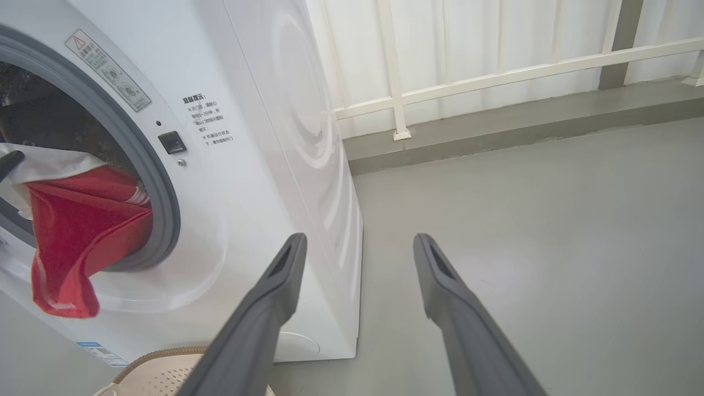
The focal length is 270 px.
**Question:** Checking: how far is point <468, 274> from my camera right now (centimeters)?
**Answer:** About 61.3 cm

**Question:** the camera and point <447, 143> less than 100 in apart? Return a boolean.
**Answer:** True

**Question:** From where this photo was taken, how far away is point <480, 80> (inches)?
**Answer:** About 40.3 in

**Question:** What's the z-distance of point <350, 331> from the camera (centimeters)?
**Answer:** About 48.0 cm

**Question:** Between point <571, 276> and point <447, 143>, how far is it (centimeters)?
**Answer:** About 64.4 cm

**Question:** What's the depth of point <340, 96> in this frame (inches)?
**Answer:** About 43.3 in

